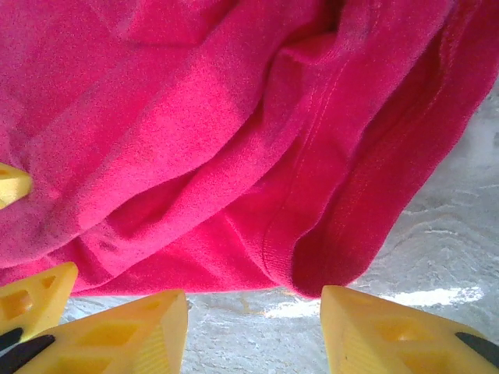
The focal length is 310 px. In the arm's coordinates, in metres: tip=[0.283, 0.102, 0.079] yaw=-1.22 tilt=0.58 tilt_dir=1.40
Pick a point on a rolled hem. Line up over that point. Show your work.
Rolled hem: at (312, 257)
Where the gripper would land: (294, 263)
Gap right in the picture: about 0.004 m
Gap up in the picture: about -0.001 m
Picture right, in the arm's axes = (cos(yaw), sin(yaw)) = (cos(-1.22), sin(-1.22)) = (0.344, -0.939)
Picture up, in the arm's axes = (-sin(yaw), cos(yaw)) = (0.939, 0.344)
Move = gap right * picture right + gap up * picture up = 0.004 * (0.344, -0.939) + (-0.001) * (0.939, 0.344) = (0.000, -0.004) m
New position = tip + move = (0.283, 0.102) + (0.000, -0.004) = (0.283, 0.098) m
Length of the move = sqrt(0.000^2 + (-0.004)^2) = 0.004 m
Lined up already (within 0.02 m)? 0.004 < 0.02, so yes
